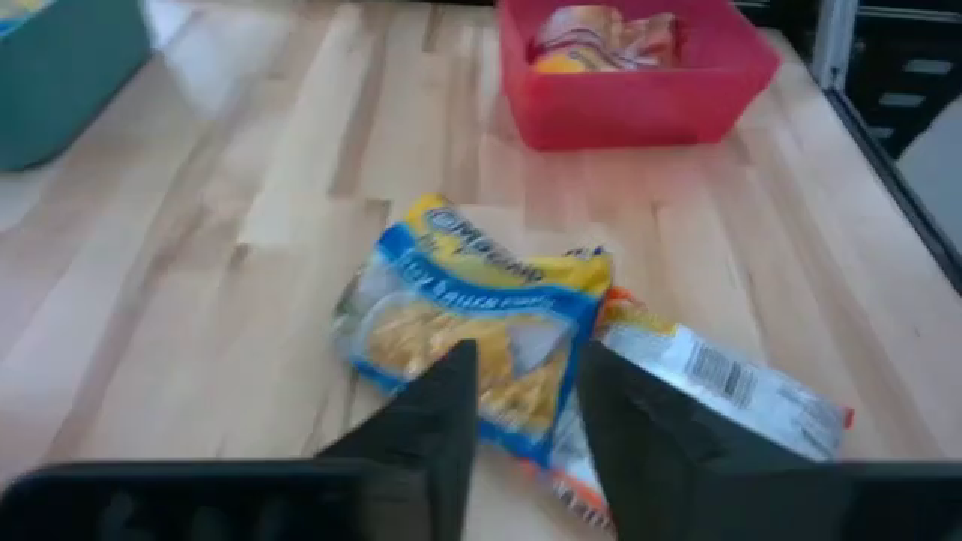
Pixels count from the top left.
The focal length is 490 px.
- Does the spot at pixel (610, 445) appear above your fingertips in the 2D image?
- no
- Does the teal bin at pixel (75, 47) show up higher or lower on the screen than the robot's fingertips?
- higher
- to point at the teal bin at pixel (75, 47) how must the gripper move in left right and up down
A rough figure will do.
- left 282 millimetres, up 88 millimetres
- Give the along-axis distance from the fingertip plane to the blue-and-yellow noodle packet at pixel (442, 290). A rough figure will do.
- 119 millimetres
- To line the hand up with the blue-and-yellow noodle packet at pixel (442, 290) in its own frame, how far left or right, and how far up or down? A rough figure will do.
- left 31 millimetres, down 31 millimetres
